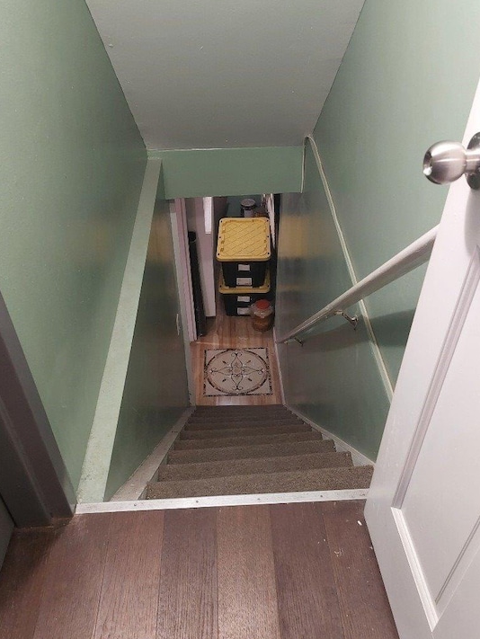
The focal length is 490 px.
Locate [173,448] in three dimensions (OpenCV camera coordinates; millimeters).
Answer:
(-353, 686, 2609)

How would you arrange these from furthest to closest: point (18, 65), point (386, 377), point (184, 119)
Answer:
1. point (184, 119)
2. point (386, 377)
3. point (18, 65)

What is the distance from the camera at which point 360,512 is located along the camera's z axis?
1.36m

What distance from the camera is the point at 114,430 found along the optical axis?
4.90 ft

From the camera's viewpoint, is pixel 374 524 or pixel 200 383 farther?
pixel 200 383

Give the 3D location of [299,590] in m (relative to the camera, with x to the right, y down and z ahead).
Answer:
(0.15, 0.67, 1.21)

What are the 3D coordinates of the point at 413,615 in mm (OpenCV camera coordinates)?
(356, 607, 1010)

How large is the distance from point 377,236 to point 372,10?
0.74 meters

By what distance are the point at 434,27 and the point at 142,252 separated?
139 cm

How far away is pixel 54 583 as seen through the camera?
1.21 metres

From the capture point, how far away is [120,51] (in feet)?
6.50

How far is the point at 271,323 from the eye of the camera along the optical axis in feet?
16.4

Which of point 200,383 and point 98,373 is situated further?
point 200,383

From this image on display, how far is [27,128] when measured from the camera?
1089mm

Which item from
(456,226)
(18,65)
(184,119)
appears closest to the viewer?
(456,226)

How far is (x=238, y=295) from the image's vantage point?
4928 mm

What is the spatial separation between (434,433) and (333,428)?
5.24 ft

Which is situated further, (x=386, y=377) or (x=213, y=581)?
(x=386, y=377)

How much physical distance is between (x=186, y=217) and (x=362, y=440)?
2.77 meters

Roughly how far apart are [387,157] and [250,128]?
1.35m

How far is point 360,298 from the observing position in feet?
5.20

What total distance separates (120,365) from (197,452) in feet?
2.74

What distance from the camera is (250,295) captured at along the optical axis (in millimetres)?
4944
